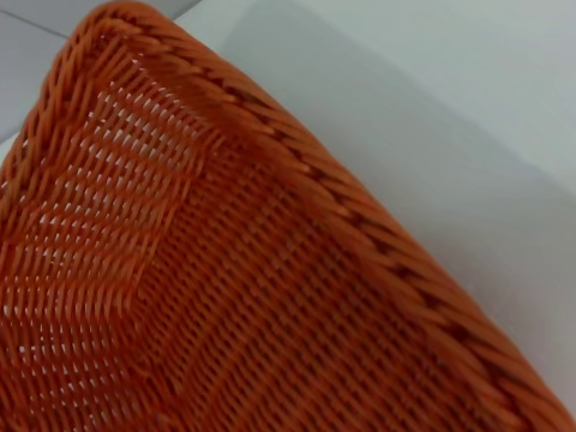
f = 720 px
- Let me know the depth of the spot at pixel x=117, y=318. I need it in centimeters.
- 47.4 centimeters
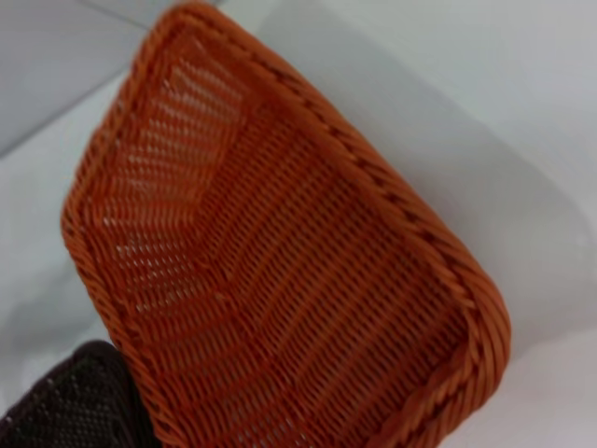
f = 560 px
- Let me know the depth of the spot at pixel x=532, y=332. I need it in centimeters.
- 36.0 centimeters
